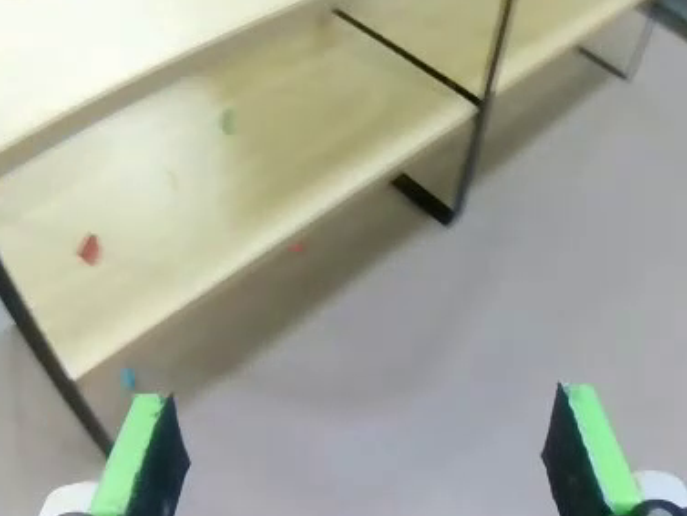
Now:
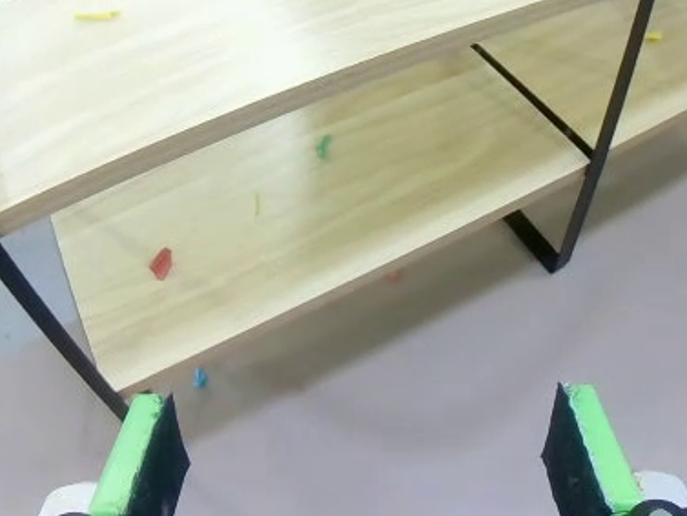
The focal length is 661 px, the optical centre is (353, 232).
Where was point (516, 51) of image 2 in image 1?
[388, 20]
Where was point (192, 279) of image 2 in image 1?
[125, 260]
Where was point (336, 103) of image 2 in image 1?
[228, 82]
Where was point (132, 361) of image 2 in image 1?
[80, 349]
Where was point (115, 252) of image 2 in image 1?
[37, 248]
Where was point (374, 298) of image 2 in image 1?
[284, 271]
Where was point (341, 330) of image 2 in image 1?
[259, 307]
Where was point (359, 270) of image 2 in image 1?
[288, 226]
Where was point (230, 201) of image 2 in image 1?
[145, 183]
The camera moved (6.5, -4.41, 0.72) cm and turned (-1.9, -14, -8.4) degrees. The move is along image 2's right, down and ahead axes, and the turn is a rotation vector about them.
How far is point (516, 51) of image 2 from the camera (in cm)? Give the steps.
In image 1: (388, 20)
Lens distortion: too large to triangulate
Estimated depth ≈ 58.9 cm
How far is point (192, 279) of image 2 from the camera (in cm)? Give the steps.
In image 1: (125, 260)
Lens distortion: too large to triangulate
Estimated depth ≈ 45.6 cm
